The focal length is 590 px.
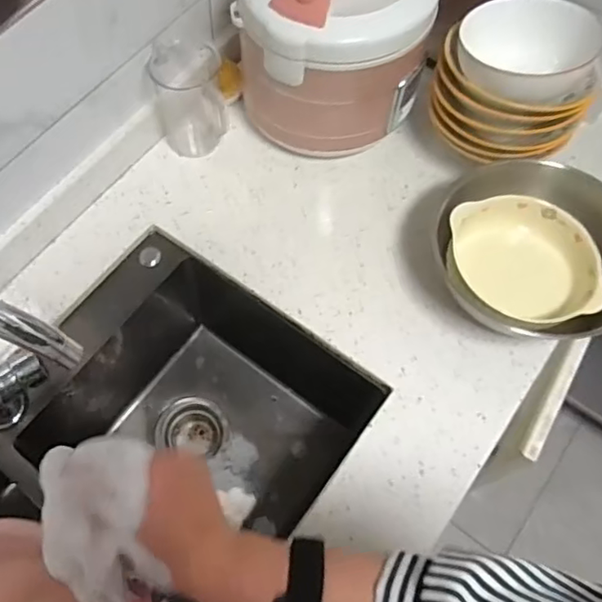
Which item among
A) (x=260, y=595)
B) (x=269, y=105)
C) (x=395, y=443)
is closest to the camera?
(x=260, y=595)

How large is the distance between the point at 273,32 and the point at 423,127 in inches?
11.13

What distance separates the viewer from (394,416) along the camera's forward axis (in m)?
0.680

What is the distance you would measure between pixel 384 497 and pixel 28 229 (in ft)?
1.690

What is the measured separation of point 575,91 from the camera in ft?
2.368

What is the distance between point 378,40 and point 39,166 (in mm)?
414

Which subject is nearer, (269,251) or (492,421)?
(492,421)

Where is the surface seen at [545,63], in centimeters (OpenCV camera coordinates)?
(28.4, -28.2, 73.7)

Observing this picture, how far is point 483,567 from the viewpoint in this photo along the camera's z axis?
13.79 inches

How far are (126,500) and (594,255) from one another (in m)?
0.599

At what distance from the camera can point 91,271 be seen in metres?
0.728

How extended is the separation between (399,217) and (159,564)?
0.551m

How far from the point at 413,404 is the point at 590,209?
11.86 inches

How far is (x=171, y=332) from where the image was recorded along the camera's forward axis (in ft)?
2.956

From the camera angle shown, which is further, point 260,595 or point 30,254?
point 30,254

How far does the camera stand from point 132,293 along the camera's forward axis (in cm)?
75.3

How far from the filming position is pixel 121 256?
0.742m

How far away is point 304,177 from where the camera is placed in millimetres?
813

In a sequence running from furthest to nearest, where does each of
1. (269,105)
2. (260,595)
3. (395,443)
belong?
(269,105)
(395,443)
(260,595)

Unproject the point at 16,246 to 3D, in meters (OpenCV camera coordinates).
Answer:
(-0.350, -0.067, 0.688)

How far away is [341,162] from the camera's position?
83.7 cm

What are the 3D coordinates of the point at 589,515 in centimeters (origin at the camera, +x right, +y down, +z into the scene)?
(65.7, 49.6, 147.8)

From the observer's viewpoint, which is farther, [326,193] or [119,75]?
[326,193]
